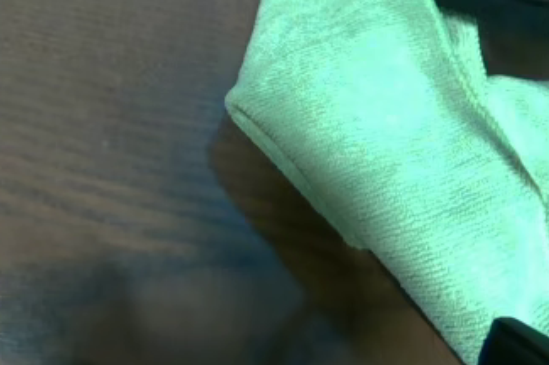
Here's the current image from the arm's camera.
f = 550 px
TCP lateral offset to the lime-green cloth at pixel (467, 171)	Right 8 cm
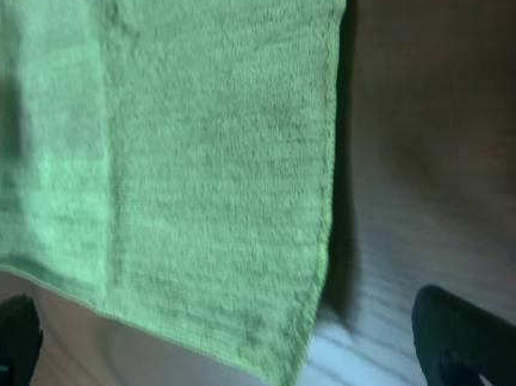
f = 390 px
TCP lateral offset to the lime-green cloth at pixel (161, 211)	Left 3 cm
